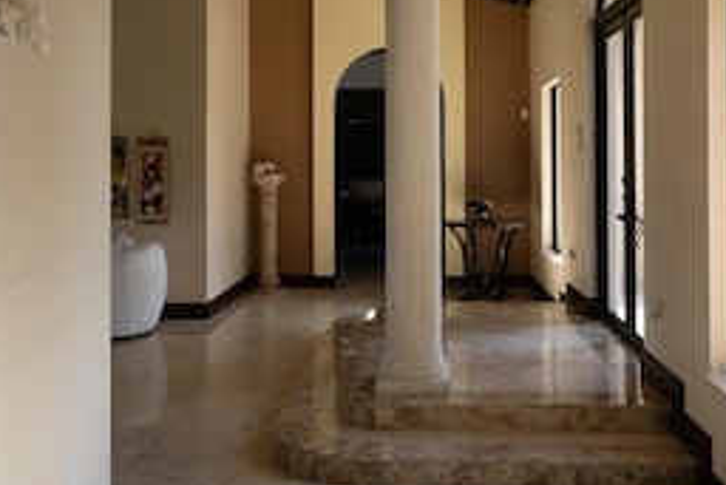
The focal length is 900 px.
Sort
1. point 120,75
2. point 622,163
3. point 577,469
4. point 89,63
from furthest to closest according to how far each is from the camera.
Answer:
point 120,75 → point 622,163 → point 577,469 → point 89,63

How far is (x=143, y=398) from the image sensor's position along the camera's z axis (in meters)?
5.92

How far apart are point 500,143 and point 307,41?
252 cm

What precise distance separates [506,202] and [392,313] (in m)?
5.73

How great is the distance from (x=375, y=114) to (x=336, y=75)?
3.01m

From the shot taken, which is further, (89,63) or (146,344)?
(146,344)

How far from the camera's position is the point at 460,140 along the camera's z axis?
1029 cm

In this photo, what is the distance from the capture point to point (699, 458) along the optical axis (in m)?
4.09

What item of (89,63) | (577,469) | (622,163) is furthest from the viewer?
(622,163)

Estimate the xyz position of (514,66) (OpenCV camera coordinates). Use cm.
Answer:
(178, -207, 1026)

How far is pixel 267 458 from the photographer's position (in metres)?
4.72

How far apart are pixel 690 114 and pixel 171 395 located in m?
3.72

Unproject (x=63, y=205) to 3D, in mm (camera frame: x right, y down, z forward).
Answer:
(-1032, -137, 3147)

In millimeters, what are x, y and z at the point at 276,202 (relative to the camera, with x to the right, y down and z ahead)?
(-975, -479, 10266)

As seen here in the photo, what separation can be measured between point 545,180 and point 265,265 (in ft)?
10.7

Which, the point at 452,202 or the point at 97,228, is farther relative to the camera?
the point at 452,202

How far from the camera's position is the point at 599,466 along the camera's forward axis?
4194 mm

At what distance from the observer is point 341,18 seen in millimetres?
9966

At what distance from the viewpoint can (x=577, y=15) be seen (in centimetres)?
719

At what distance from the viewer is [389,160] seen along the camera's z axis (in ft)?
15.7

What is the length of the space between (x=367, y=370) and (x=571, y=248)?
3.21 meters

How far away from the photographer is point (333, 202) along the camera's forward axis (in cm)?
1029

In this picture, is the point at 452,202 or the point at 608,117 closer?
the point at 608,117
